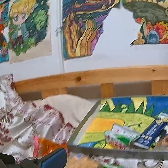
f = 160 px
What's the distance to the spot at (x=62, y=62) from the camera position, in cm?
71.9 cm
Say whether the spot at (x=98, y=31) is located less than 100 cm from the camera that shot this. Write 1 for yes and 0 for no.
1
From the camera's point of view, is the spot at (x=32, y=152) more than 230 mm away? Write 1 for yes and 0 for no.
1
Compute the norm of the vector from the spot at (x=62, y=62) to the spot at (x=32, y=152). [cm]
41.0 cm
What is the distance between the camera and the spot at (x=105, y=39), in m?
0.659 m
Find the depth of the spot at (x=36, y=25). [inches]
28.8 in
